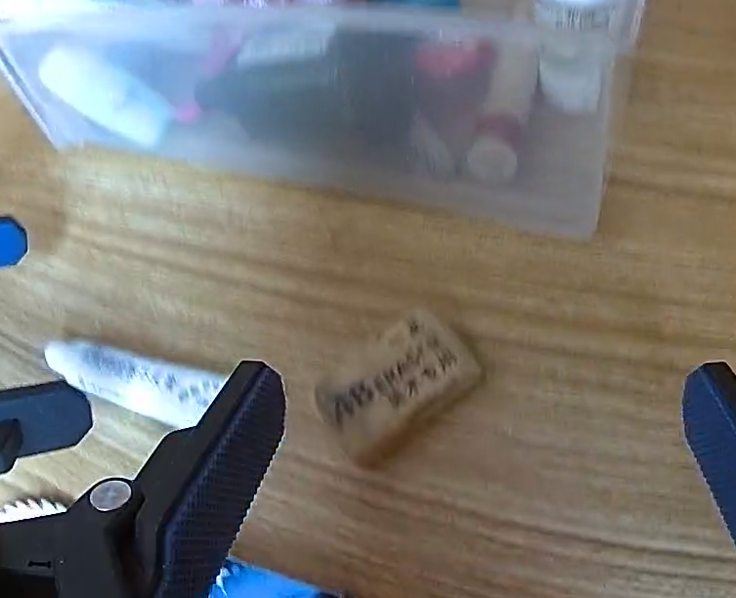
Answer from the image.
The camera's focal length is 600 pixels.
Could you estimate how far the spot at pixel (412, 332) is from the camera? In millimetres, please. 153 mm
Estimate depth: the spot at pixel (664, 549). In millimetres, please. 116 mm
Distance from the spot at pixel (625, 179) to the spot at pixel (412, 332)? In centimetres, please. 8 cm
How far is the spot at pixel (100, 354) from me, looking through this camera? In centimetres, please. 18 cm
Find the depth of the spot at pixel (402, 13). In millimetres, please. 121 mm
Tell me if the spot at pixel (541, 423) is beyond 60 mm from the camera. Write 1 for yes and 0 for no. 1
